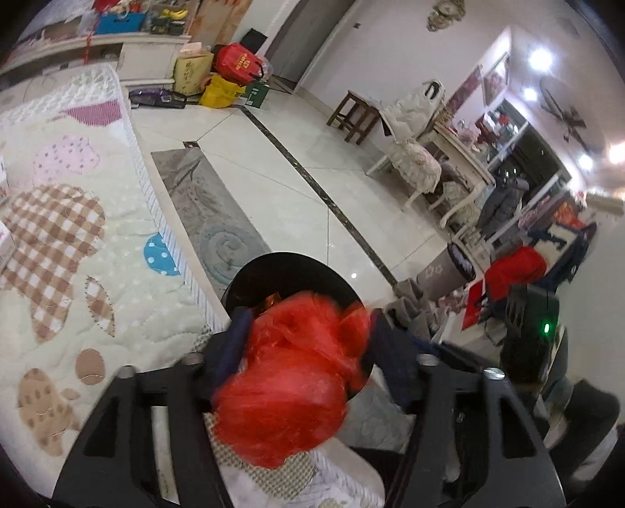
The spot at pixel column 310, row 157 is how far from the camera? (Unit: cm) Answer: 158.9 cm
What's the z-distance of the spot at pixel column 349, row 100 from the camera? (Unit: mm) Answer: 2154 mm
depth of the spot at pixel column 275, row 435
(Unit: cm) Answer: 6.8 cm
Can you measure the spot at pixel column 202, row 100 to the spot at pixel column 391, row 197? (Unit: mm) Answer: 1681 mm
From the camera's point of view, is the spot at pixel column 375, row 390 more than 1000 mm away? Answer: No
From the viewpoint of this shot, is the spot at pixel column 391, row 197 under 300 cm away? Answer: Yes
